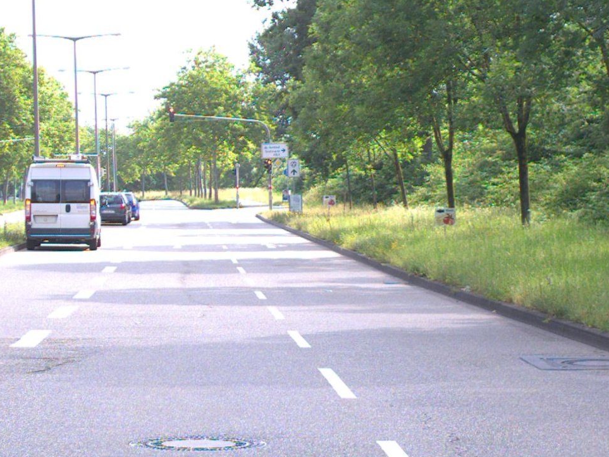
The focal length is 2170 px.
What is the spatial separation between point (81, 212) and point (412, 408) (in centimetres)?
4626

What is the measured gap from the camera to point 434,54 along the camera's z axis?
180ft

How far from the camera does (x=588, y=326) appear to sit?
81.0 ft

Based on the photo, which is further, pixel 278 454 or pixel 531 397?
pixel 531 397

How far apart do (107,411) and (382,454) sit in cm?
314

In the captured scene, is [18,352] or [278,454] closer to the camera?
[278,454]

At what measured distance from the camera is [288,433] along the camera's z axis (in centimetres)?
1430

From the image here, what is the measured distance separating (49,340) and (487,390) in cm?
725

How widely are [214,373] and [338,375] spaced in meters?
1.10

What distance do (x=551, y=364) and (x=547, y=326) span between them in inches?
250

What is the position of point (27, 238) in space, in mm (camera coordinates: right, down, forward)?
(-7739, 288, 60332)

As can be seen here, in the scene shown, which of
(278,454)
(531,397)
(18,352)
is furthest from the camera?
(18,352)

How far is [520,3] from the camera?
4308 cm

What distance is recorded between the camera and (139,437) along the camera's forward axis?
554 inches

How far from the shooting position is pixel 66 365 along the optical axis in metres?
20.2

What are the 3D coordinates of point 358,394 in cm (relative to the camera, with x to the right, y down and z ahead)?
(43, 131, 1725)

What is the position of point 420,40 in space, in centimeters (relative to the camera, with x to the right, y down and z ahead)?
(293, -472, 5503)

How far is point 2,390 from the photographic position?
56.8 feet

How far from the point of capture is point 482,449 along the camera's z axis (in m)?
13.5

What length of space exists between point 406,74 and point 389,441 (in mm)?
45576

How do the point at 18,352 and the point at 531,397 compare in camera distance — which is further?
the point at 18,352

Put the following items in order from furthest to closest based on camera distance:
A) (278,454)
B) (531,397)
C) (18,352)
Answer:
(18,352) > (531,397) > (278,454)

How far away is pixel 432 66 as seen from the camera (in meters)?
56.2
